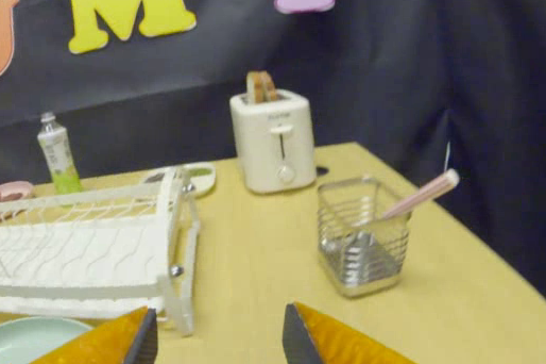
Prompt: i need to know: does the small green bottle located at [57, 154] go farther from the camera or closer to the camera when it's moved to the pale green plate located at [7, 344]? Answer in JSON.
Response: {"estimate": "closer"}

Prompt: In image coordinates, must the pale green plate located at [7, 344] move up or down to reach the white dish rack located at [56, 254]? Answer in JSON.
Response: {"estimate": "up"}

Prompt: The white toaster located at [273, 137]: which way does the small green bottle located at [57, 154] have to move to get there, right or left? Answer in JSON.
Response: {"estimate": "right"}

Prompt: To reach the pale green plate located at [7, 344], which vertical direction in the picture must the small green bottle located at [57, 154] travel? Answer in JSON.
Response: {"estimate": "down"}

